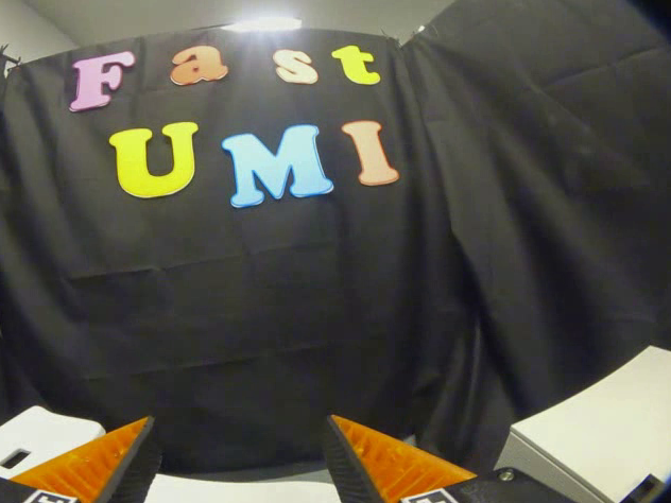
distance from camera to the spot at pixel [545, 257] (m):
0.923
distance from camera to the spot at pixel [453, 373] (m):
1.184
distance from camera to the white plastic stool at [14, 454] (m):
0.259
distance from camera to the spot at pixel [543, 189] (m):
0.935
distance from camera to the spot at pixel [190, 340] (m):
1.029
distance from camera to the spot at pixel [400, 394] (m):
1.277
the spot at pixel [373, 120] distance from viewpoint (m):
1.345
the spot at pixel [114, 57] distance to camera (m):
1.079
